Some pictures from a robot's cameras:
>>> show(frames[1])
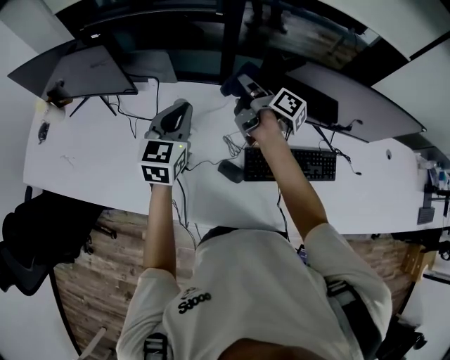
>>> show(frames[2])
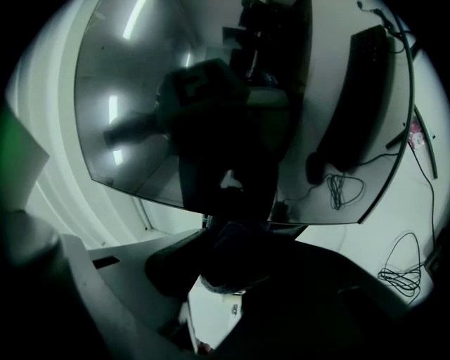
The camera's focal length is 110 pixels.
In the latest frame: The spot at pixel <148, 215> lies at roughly 858 millimeters from the camera.
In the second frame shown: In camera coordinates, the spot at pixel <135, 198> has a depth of 712 millimeters.
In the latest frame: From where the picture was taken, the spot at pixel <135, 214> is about 765 millimeters away.
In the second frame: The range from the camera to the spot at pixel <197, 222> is 785 millimeters.
